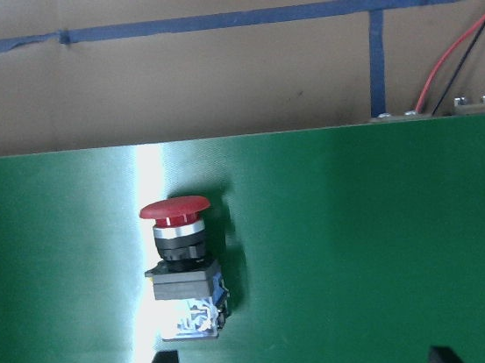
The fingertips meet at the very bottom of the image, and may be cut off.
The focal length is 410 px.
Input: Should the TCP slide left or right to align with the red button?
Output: Left.
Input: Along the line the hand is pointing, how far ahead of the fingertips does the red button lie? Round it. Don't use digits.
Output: Three inches.
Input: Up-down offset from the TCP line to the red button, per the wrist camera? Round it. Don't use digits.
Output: Two inches up.
